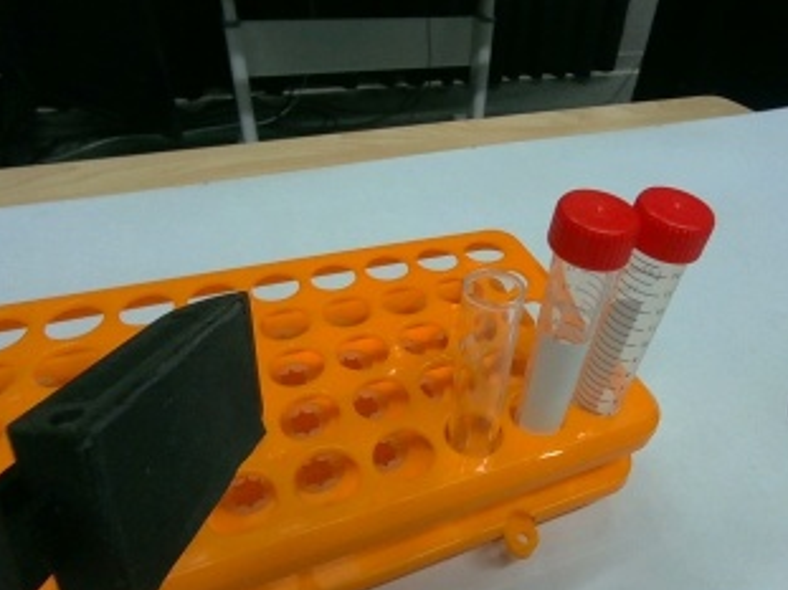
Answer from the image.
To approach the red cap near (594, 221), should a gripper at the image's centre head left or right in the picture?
right
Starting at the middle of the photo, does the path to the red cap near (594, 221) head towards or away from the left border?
away from
